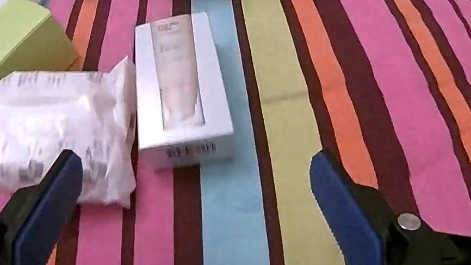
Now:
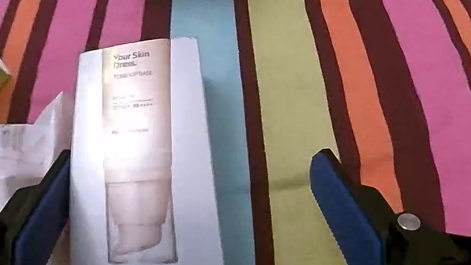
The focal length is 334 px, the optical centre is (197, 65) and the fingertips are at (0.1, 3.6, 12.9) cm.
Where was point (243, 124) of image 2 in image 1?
[241, 67]
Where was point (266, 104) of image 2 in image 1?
[255, 55]
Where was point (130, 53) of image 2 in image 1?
[168, 22]
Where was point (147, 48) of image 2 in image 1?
[178, 20]
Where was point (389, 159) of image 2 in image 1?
[342, 83]
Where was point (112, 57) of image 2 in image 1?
[156, 26]
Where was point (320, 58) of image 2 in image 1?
[289, 27]
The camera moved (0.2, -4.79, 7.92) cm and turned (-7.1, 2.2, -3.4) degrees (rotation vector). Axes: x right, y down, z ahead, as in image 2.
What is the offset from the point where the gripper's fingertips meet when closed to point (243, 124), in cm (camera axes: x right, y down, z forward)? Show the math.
Same point in image 1: (241, 67)
Lens distortion: small
With the camera's turn undone = (241, 67) rotated by (7.1, -2.2, 3.4) degrees = (229, 28)
Shift in y = 28 - 124 = -96 px
Pixels from centre = 28 - 65 = -37 px
Depth = (focal length × move down - pixels from centre × move ahead) / shift = (334 × (-4.79) - (-37) × 7.92) / (-96) = (-1599.86 - (-293.04)) / (-96) = -1306.82 / (-96) = 13.6 cm
Right of the camera = (x - centre x) × depth / focal length = (243 - 197) × 13.6 / 334 = 1.9 cm
Down from the camera = (y - centre y) × depth / focal length = (124 - 65) × 13.6 / 334 = 2.4 cm
Offset = (right, down, depth) - fingertips = (1.9, 2.4, 13.6) - (0.1, 3.6, 12.9) = (1.8, -1.2, 0.7) cm
Between the fingers? maybe
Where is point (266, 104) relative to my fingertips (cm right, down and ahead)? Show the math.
Same point in image 1: (255, 55)
Lens distortion: small
With the camera's turn undone = (255, 55) rotated by (7.1, -2.2, 3.4) degrees = (244, 17)
Shift in y = 17 - 104 = -87 px
Pixels from centre = 17 - 65 = -48 px
Depth = (focal length × move down - pixels from centre × move ahead) / shift = (334 × (-4.79) - (-48) × 7.92) / (-87) = (-1599.86 - (-380.16)) / (-87) = -1219.7 / (-87) = 14.0 cm
Right of the camera = (x - centre x) × depth / focal length = (266 - 197) × 14.0 / 334 = 2.9 cm
Down from the camera = (y - centre y) × depth / focal length = (104 - 65) × 14.0 / 334 = 1.6 cm
Offset = (right, down, depth) - fingertips = (2.9, 1.6, 14.0) - (0.1, 3.6, 12.9) = (2.8, -2.0, 1.1) cm
Between the fingers? no
